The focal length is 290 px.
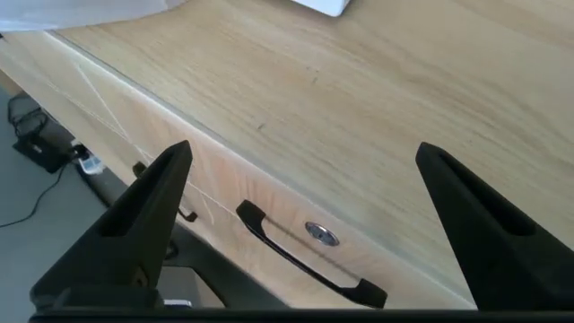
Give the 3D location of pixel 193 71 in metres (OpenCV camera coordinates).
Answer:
(-0.071, -0.069, 0.225)

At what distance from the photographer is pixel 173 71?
224 millimetres

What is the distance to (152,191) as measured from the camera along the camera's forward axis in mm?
90

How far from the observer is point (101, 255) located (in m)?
0.07

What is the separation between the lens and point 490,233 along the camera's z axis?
0.08 m

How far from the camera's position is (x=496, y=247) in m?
0.08

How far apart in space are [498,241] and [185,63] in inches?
8.83

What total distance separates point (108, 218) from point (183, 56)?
185mm

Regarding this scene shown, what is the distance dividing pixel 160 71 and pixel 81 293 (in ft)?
0.65

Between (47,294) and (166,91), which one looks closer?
(47,294)

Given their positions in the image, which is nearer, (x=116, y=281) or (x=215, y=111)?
(x=116, y=281)

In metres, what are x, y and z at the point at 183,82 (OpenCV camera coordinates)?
(-0.077, -0.059, 0.221)

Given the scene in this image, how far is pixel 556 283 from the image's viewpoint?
6.4 centimetres

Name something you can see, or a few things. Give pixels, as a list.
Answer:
- drawer handle (306, 267)

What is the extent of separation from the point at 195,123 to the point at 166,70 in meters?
0.05

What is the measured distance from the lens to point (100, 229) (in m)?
0.07

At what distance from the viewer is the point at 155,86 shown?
0.22m
